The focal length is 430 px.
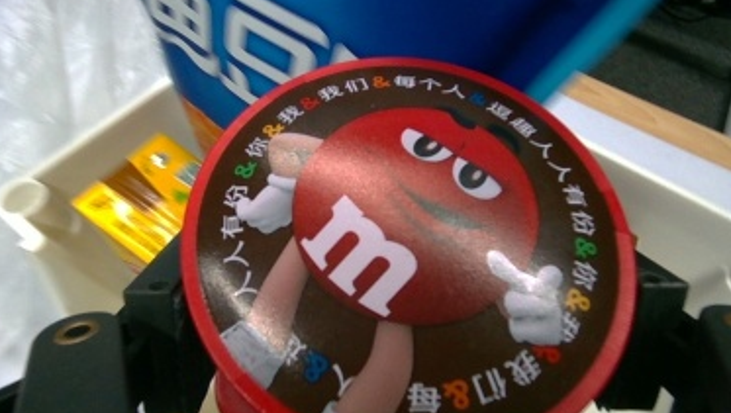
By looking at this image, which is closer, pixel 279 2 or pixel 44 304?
pixel 279 2

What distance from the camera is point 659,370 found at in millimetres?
78

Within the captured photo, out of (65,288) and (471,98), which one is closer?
(471,98)

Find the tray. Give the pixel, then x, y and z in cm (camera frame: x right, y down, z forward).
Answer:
[49, 198], at (-13.4, -0.3, 17.3)

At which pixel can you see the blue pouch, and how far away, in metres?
(402, 18), 0.093 metres

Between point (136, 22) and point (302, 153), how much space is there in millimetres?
293

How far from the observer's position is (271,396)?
0.058m

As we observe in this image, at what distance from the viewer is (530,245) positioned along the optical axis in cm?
7.0

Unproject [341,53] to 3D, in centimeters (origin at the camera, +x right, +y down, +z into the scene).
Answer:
(-0.7, -4.2, 11.6)

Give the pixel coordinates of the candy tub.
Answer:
(412, 253)

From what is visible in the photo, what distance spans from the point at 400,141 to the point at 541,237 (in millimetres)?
29

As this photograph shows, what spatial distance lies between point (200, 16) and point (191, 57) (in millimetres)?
20

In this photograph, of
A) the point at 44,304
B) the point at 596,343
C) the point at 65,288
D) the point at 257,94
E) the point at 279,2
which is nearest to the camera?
the point at 596,343

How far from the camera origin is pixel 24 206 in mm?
167

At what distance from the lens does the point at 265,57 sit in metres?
0.130

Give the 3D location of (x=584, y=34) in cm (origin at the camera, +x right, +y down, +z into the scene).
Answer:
(3.8, -3.0, 7.4)

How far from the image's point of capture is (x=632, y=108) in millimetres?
375

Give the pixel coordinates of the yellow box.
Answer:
(132,208)

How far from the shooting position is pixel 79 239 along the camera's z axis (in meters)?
0.190

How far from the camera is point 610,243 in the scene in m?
0.071

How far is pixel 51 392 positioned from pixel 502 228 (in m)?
0.068
